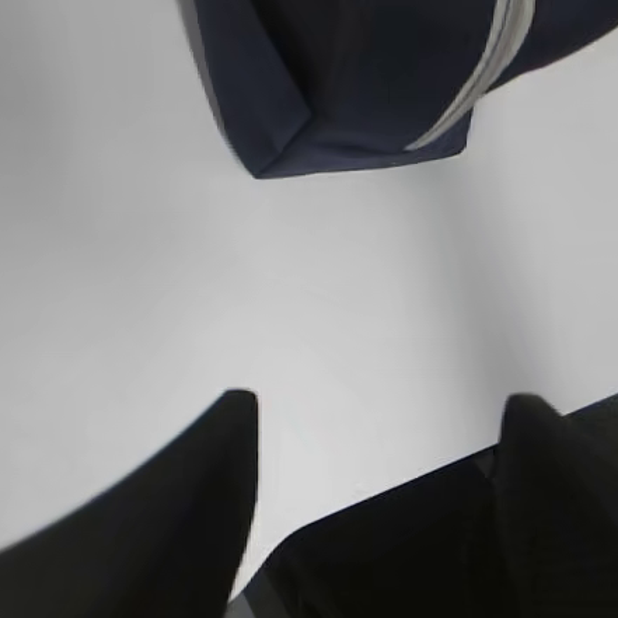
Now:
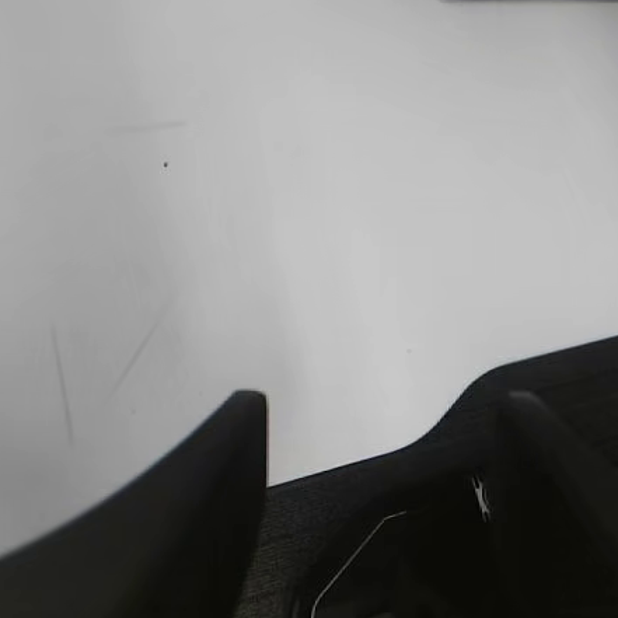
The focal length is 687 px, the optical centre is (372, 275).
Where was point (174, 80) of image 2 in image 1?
out of view
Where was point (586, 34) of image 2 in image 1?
[385, 201]
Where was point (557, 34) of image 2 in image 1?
[359, 203]
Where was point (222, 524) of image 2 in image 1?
on the gripper
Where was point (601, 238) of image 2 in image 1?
[396, 398]
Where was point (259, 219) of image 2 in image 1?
[85, 421]
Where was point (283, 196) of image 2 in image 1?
[106, 396]
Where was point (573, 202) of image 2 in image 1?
[372, 367]
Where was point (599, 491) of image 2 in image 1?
on the gripper
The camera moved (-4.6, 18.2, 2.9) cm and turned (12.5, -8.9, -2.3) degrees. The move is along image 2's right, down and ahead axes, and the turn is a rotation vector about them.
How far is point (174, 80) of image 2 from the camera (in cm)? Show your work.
Match in image 1: out of view, so can't triangulate
Estimated depth ≈ 35.4 cm
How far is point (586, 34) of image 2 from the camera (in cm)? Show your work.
Match in image 1: (385, 201)
Lens distortion: small
Without the rotation = (385, 201) rotated by (-12.5, 8.9, 2.3) degrees = (493, 355)
Shift in y = 355 - 34 = 321 px
Pixels from centre = 355 - 275 = 80 px
Depth = (focal length · move down - pixels from centre · move ahead) / shift = (687 · 18.2 - 80 · 2.9) / 321 = (12503.4 - 232) / 321 = 12271.4 / 321 = 38.2 cm
